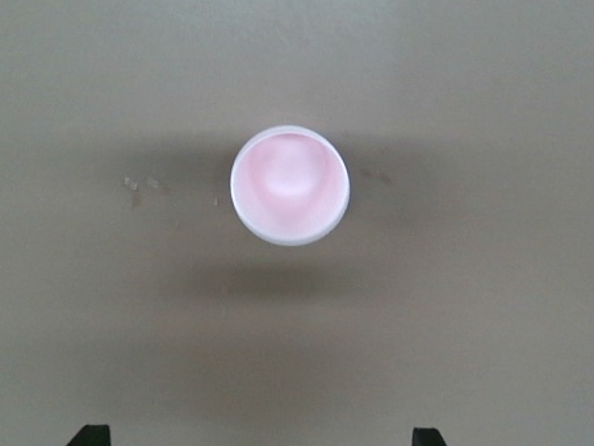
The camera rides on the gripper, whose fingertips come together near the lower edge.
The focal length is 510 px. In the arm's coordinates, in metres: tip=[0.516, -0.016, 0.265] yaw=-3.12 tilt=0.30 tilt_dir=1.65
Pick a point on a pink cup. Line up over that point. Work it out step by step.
Pink cup: pixel (289, 182)
Spot straight below the gripper: (276, 197)
Gap right in the image ≈ 0.011 m
Gap up in the image ≈ 0.018 m
Image right, in the arm's axes = (cos(yaw), sin(yaw)) = (cos(-3.12), sin(-3.12)) = (-1.000, -0.022)
Image up, in the arm's axes = (-sin(yaw), cos(yaw)) = (0.022, -1.000)
Move = gap right × image right + gap up × image up = 0.011 × (-1.000, -0.022) + 0.018 × (0.022, -1.000) = (-0.011, -0.018) m
Target = tip + move = (0.516, -0.016) + (-0.011, -0.018) = (0.505, -0.034) m
Length of the move = √((-0.011)² + (-0.018)²) = 0.021 m
Lined up to begin with (within 0.02 m)? 0.021 ≥ 0.02, so no
